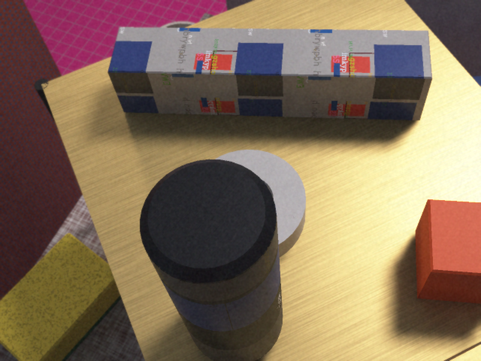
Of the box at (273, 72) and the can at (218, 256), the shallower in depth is the can.
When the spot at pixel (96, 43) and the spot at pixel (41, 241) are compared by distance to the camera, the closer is the spot at pixel (41, 241).
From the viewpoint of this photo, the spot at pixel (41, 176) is 116.3 centimetres away.
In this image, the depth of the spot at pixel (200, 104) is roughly 41.0 centimetres.
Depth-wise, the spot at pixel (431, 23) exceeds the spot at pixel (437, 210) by 38.3 centimetres.
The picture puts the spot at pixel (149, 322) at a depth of 34.9 centimetres.
